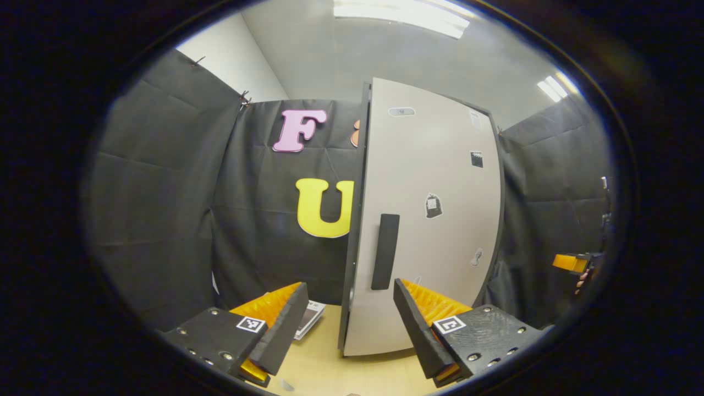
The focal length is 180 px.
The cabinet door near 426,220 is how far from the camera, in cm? 35.6 cm
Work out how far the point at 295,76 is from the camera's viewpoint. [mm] 2105 mm
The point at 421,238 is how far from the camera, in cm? 35.3 cm
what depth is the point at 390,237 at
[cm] 33.4 cm
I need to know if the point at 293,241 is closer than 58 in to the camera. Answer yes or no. yes
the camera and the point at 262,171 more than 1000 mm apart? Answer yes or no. no
